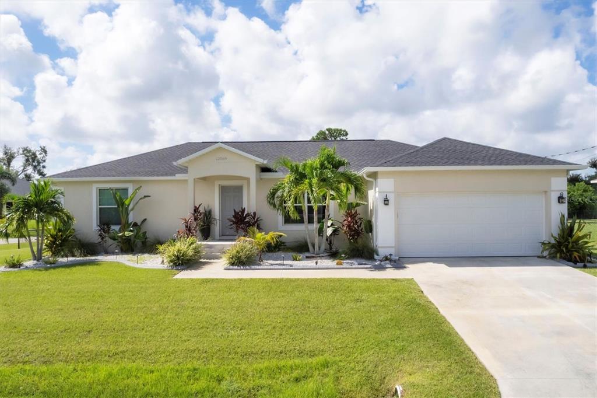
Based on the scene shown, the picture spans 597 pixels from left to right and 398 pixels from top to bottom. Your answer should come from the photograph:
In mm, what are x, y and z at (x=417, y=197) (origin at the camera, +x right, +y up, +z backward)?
(4213, 52, -11617)

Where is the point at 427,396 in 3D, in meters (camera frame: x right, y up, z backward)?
(1.46, -2.23, -3.70)

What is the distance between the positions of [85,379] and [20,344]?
6.14 ft

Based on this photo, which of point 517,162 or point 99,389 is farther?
point 517,162

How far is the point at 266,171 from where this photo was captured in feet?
49.1

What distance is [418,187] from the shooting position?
11461 mm

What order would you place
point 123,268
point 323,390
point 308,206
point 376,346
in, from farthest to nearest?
1. point 308,206
2. point 123,268
3. point 376,346
4. point 323,390

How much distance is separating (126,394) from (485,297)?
22.7 feet

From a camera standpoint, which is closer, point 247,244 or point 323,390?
point 323,390

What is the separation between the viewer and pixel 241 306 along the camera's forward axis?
6730 mm

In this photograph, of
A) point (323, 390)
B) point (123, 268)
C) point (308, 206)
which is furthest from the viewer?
point (308, 206)

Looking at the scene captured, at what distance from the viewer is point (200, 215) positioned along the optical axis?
13.8 m

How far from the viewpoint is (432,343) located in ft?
16.3

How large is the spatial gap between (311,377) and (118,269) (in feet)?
28.0

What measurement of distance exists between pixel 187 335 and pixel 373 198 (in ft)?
28.0

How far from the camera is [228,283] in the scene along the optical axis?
28.0ft

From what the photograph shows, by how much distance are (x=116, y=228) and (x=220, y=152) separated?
5983 mm

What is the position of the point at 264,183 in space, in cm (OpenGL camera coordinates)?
(-150, 68, -1438)

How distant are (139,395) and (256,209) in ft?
33.3

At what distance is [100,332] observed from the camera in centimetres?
552

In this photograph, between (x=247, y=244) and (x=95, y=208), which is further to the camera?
(x=95, y=208)

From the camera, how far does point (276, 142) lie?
1912 centimetres

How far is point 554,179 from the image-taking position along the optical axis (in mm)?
11383
